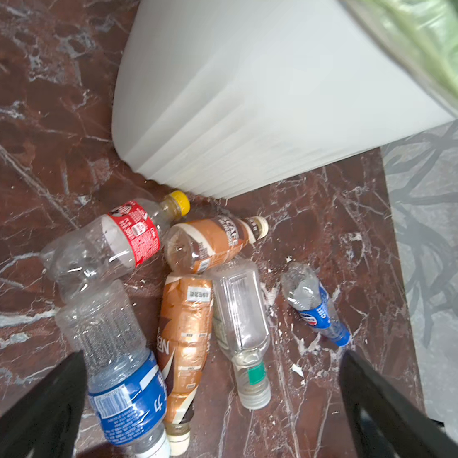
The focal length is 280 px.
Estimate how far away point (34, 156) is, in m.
0.294
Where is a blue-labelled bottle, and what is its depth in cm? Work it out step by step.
Location: (306, 294)
Endpoints: (300, 314), (329, 297)
Size in the image = sqrt((329 - 300)^2 + (314 - 297)^2) = 34 px
True size: about 5.1 cm
Depth = focal length * true size / size in the image = 280 * 5.1 / 34 = 42.0 cm
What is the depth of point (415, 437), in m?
0.060
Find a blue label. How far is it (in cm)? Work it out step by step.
Location: (129, 406)
Endpoints: (121, 383), (151, 429)
Size in the image = sqrt((151 - 121)^2 + (429 - 383)^2) = 55 px
True size: about 4.6 cm
Depth = focal length * true size / size in the image = 280 * 4.6 / 55 = 23.4 cm
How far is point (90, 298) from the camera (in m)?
0.240
